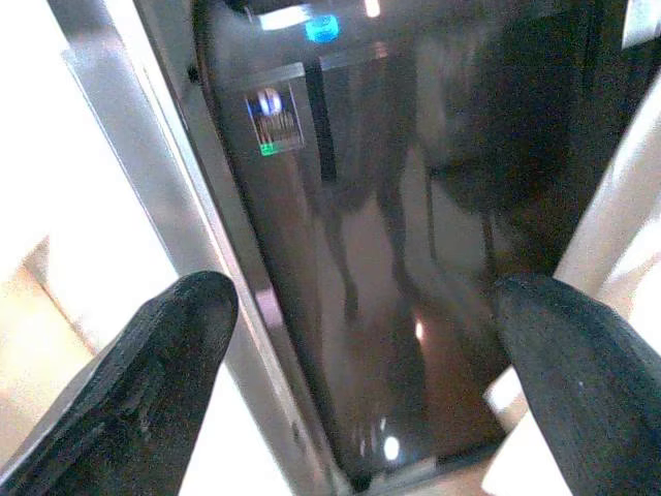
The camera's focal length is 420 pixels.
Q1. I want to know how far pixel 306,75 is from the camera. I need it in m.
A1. The depth is 0.415 metres.

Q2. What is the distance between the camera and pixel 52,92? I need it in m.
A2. Maybe 0.233 metres.

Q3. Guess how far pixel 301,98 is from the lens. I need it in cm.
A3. Looks like 42.4 centimetres.

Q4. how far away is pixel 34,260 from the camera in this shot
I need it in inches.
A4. Depth: 10.3 inches.

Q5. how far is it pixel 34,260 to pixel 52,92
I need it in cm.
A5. About 10.3 centimetres.

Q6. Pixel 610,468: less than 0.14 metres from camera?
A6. yes

